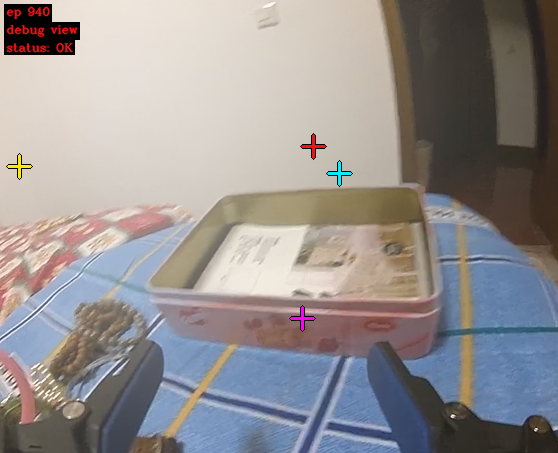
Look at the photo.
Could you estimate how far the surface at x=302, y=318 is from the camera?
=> 17.6 cm.
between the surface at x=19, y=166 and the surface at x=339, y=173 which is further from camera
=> The surface at x=19, y=166.
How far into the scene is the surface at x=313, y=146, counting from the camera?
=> 126.9 cm.
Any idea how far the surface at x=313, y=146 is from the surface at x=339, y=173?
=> 15.2 cm.
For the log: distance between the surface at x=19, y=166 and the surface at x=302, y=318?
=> 240.3 cm.
